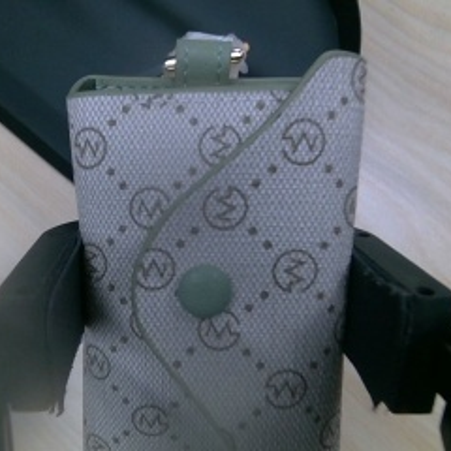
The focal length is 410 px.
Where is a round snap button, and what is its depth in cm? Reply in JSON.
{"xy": [202, 290], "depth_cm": 7.8}
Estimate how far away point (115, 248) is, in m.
0.08
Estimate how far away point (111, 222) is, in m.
0.08
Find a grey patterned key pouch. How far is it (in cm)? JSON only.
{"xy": [220, 188], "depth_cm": 7.5}
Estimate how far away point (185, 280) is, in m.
0.08
